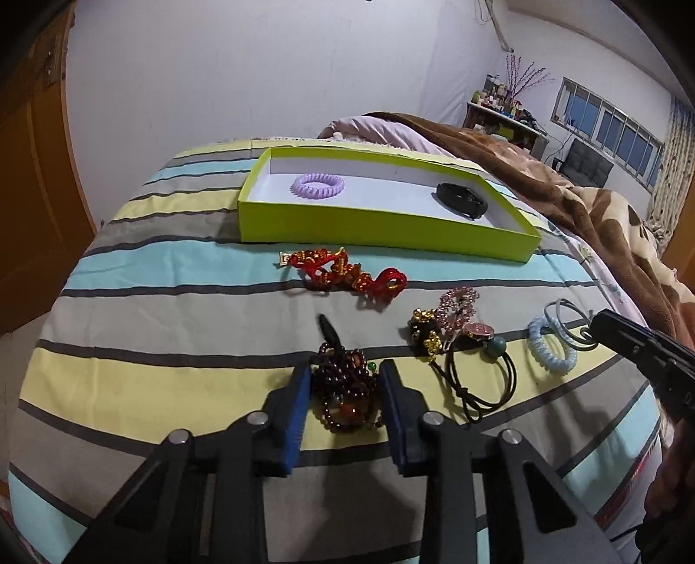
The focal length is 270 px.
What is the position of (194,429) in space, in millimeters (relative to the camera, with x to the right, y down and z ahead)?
(-68, 60, 99)

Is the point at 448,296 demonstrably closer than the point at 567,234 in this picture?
Yes

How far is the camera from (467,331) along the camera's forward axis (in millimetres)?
153

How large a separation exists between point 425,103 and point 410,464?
2156 millimetres

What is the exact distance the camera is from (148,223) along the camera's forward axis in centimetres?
19.6

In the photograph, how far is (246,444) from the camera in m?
0.064

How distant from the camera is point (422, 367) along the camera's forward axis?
139 mm

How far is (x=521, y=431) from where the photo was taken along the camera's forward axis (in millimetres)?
112

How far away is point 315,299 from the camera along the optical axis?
0.533 feet

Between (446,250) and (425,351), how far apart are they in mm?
106

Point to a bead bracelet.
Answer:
(345, 397)

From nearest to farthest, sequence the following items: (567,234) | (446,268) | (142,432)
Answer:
(142,432), (446,268), (567,234)

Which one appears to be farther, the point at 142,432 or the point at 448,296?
the point at 448,296

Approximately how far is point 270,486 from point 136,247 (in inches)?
8.14

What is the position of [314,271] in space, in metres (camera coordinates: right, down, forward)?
(-0.018, -0.017, 0.169)

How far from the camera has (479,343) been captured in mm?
154

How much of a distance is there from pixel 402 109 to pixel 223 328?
1.911m

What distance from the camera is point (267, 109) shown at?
102.2 centimetres
